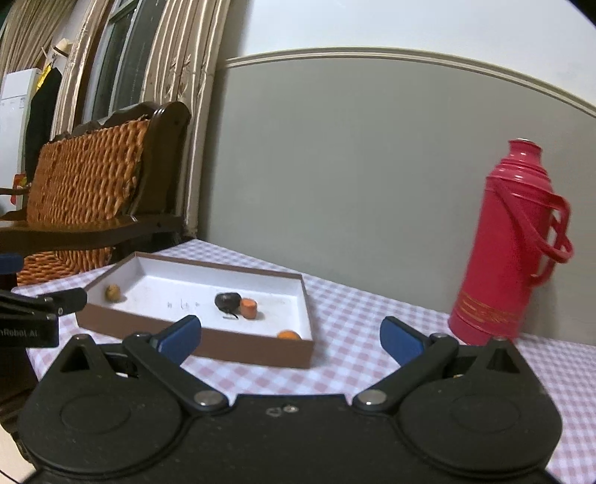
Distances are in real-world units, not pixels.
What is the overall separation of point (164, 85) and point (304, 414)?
3.158 feet

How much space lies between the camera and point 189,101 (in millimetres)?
698

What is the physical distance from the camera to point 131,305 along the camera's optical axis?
38.3 cm

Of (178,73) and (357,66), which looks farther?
(178,73)

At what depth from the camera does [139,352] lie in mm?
73

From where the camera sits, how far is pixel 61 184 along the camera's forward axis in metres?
0.926

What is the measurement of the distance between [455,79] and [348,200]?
38.7 centimetres

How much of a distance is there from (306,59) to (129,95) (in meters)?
1.300

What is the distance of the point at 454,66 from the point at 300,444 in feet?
2.257

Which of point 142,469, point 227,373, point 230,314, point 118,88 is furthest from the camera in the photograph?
point 118,88

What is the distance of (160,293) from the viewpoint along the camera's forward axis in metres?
0.440

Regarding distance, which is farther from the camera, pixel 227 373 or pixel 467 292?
pixel 467 292

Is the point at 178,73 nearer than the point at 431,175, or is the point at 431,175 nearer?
the point at 431,175

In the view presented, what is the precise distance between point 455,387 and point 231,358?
297mm

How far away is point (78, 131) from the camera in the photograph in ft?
3.254

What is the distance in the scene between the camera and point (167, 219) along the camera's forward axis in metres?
0.696

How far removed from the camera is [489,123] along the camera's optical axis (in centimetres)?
42.5

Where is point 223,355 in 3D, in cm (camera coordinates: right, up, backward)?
(-8.1, -12.3, -31.1)

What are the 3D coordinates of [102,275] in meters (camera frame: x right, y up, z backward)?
(-0.299, -0.037, -0.367)

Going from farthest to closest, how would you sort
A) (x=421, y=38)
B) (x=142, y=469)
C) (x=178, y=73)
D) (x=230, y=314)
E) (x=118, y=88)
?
(x=118, y=88) > (x=178, y=73) > (x=421, y=38) > (x=230, y=314) > (x=142, y=469)

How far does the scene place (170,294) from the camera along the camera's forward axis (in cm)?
44.2

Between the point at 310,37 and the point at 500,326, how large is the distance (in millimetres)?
796

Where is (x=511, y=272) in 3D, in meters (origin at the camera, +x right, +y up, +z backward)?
(0.352, -0.032, -0.342)
